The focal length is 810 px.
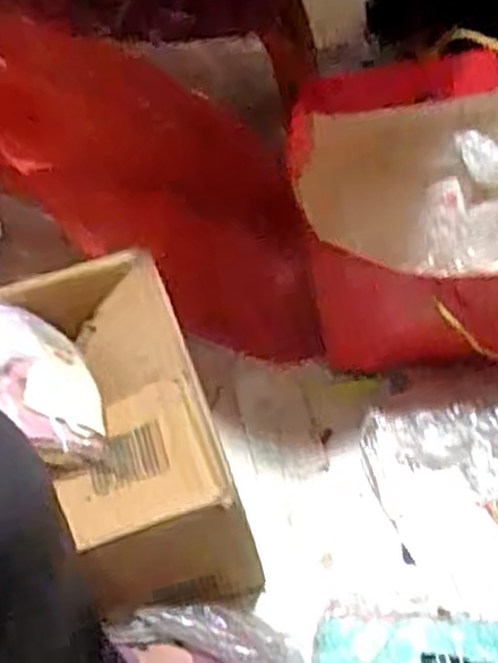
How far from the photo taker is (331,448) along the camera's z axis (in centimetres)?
72.8

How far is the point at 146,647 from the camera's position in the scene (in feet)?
1.982

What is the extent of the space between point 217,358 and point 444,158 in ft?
0.921

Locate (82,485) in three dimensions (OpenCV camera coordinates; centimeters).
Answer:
(-11.0, 10.4, 53.8)

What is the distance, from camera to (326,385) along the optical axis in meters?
0.748

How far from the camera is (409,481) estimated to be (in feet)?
2.293

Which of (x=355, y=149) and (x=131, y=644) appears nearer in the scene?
(x=131, y=644)

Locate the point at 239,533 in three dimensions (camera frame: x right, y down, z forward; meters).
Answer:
(-0.007, 0.154, 0.600)

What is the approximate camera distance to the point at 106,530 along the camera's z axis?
0.517 meters

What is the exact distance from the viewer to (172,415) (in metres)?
0.560

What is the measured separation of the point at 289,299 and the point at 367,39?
15.16 inches

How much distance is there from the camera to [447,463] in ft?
2.278

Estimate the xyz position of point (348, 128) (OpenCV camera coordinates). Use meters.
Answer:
(0.086, -0.170, 0.713)

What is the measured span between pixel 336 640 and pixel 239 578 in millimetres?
94

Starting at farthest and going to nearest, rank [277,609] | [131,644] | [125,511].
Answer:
[277,609] → [131,644] → [125,511]

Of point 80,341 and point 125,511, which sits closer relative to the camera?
point 125,511

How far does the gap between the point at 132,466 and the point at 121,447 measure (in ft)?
0.062

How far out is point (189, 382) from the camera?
573mm

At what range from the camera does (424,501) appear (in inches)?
27.06

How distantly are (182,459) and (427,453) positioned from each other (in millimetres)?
261

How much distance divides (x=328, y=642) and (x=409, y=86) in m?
0.461

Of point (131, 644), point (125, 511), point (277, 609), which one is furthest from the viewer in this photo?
point (277, 609)

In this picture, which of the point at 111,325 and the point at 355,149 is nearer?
the point at 111,325
